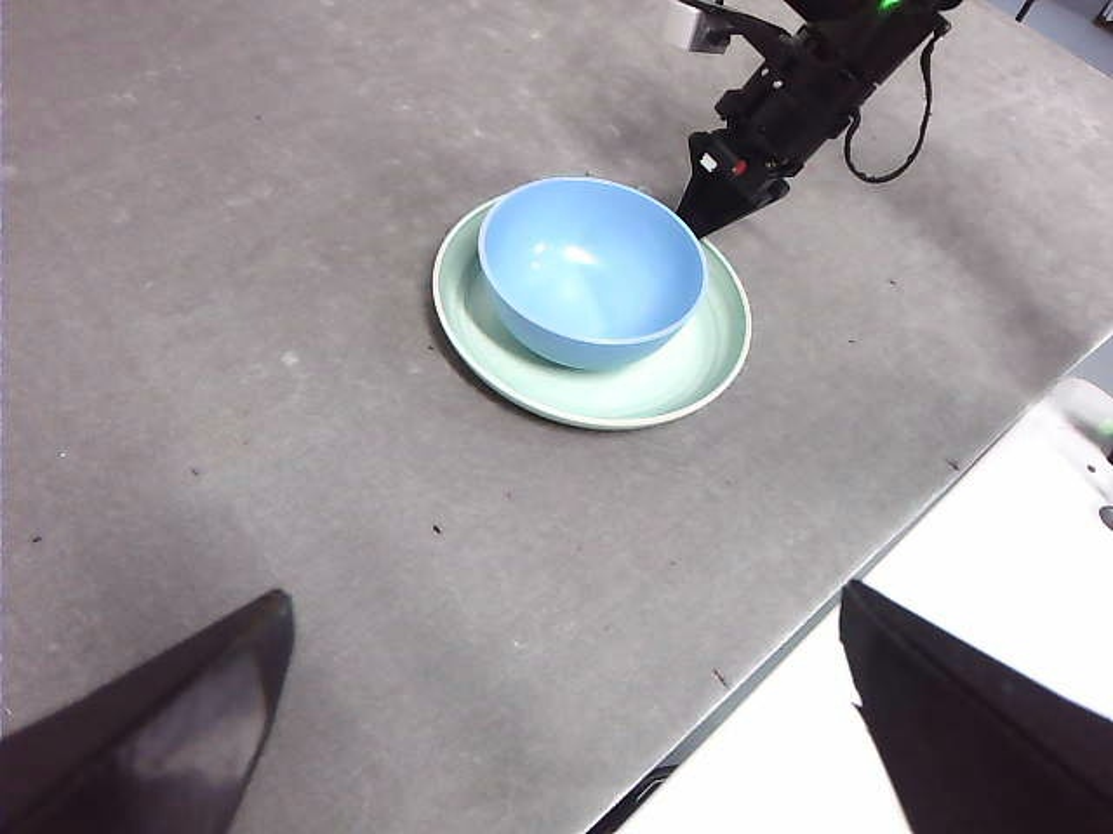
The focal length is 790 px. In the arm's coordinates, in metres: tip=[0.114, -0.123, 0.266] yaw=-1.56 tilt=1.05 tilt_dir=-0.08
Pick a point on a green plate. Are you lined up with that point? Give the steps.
Green plate: at (670, 383)
Where the gripper would land, going straight down: below the image
Offset right in the image ≈ 0.096 m
Offset up in the image ≈ 0.263 m
Image right, in the arm's axes = (cos(yaw), sin(yaw)) = (cos(-1.56), sin(-1.56)) = (0.011, -1.000)
Image up, in the arm's axes = (-sin(yaw), cos(yaw)) = (1.000, 0.011)
Move = offset right × image right + offset up × image up = 0.096 × (0.011, -1.000) + 0.263 × (1.000, 0.011) = (0.264, -0.093) m
Goal = tip + move = (0.114, -0.123) + (0.264, -0.093) = (0.378, -0.216) m
Length of the move = √(0.264² + (-0.093)²) = 0.280 m
Lined up (within 0.02 m)? 0.280 ≥ 0.02, so no
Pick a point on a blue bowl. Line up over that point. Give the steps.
Blue bowl: at (593, 270)
Where the gripper would land, going straight down: below the image
Offset right in the image ≈ 0.049 m
Offset up in the image ≈ 0.349 m
Image right, in the arm's axes = (cos(yaw), sin(yaw)) = (cos(-1.56), sin(-1.56)) = (0.011, -1.000)
Image up, in the arm's axes = (-sin(yaw), cos(yaw)) = (1.000, 0.011)
Move = offset right × image right + offset up × image up = 0.049 × (0.011, -1.000) + 0.349 × (1.000, 0.011) = (0.350, -0.045) m
Goal = tip + move = (0.114, -0.123) + (0.350, -0.045) = (0.464, -0.168) m
Length of the move = √(0.350² + (-0.045)²) = 0.353 m
Lined up before the move (within 0.02 m)? 0.353 ≥ 0.02, so no
